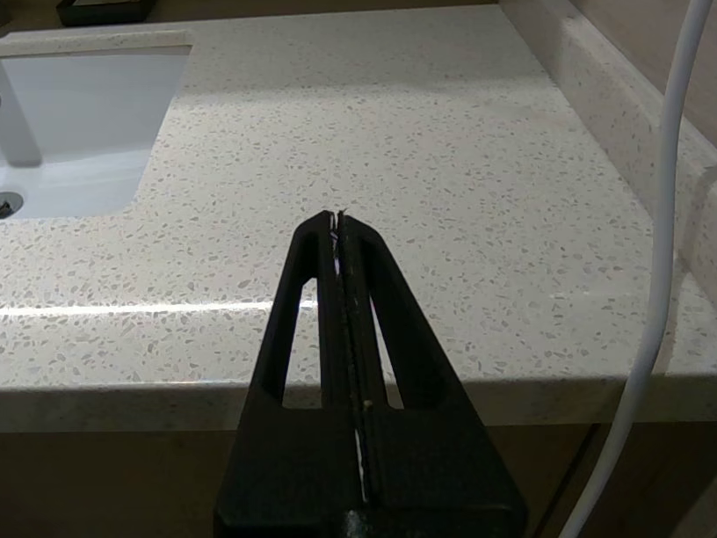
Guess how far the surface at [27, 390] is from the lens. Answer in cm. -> 23.7 centimetres
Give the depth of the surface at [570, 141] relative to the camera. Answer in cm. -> 37.5 centimetres
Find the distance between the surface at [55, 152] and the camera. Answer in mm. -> 602 millimetres
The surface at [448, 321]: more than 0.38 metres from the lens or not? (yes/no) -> no
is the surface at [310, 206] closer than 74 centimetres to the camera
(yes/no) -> yes
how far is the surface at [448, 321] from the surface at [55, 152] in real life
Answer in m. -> 0.533 metres
